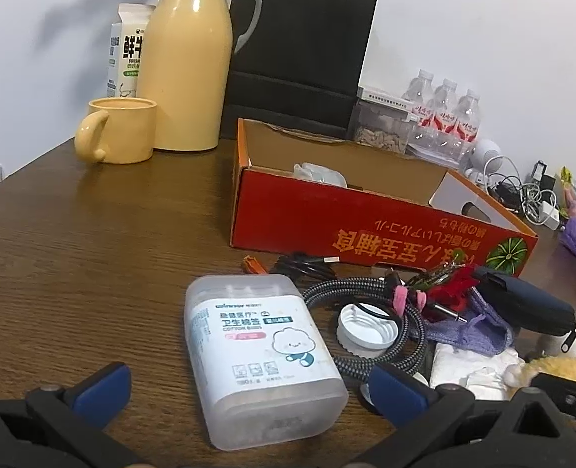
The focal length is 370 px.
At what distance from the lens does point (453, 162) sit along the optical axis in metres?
0.69

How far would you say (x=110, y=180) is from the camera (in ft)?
1.31

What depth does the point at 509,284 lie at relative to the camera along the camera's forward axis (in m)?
0.24

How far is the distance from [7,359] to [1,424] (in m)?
0.14

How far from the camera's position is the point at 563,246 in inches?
25.78

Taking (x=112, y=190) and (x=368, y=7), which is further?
(x=368, y=7)

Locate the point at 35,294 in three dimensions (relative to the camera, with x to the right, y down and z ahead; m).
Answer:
(-0.169, 0.037, 0.208)

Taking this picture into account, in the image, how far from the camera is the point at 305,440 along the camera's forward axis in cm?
16.7

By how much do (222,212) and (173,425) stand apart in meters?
0.24

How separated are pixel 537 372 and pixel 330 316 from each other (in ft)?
0.50

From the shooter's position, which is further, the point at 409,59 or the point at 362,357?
the point at 409,59

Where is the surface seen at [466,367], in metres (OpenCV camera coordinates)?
(0.122, 0.086, 0.220)

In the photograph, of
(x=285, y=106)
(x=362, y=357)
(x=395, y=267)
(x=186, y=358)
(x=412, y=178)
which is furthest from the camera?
(x=285, y=106)

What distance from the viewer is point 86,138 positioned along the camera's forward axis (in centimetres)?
37.9

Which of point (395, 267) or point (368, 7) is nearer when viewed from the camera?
point (395, 267)

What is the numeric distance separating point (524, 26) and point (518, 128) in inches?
10.59

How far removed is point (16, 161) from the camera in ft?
2.47

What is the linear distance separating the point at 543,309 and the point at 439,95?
651 millimetres

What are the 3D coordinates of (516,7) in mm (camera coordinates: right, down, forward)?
(560, -557, 651)

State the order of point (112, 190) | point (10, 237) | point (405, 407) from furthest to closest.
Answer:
point (112, 190) → point (10, 237) → point (405, 407)

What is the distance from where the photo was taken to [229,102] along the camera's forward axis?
0.65 metres

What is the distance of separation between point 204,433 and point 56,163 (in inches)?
16.37

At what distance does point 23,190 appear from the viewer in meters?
0.34
